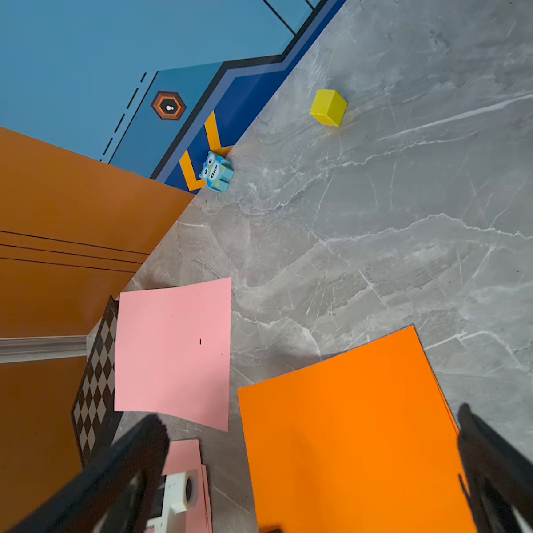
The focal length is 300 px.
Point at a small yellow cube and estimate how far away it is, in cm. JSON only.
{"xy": [329, 104], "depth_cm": 35.5}
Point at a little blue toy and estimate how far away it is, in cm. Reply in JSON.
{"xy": [217, 173], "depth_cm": 50.3}
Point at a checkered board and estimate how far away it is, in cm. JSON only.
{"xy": [95, 419], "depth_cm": 63.6}
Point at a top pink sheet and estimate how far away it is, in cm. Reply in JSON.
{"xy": [173, 337], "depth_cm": 55.9}
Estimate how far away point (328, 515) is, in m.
0.307
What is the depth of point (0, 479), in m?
0.642
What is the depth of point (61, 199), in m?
0.501
